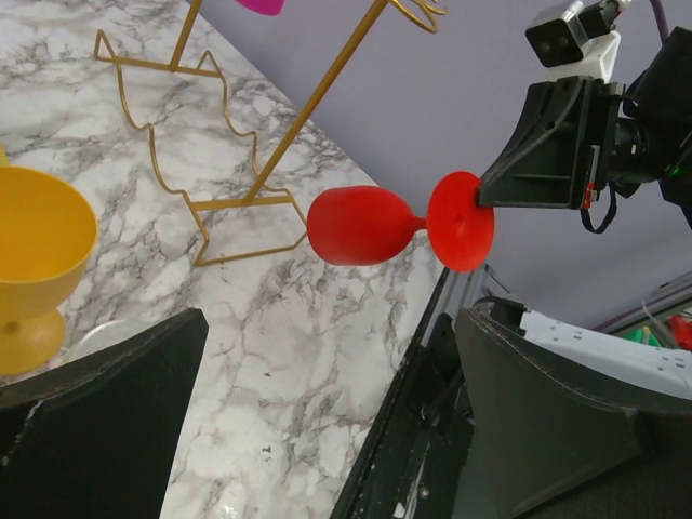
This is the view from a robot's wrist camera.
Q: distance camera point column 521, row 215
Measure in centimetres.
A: 77.7 cm
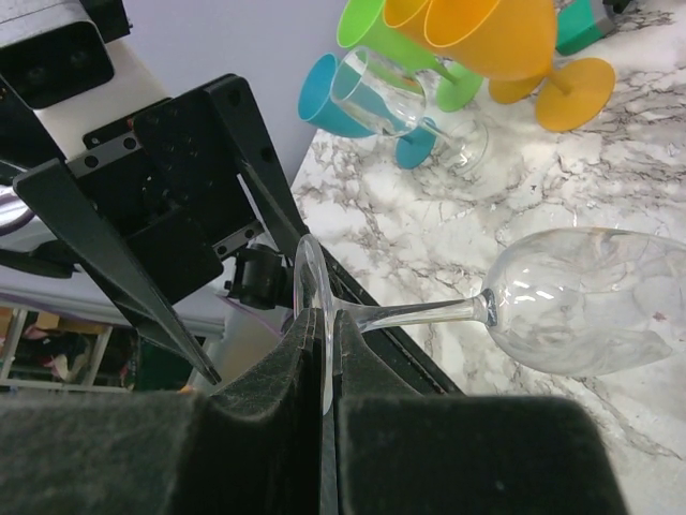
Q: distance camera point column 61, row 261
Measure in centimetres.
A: 50.2 cm
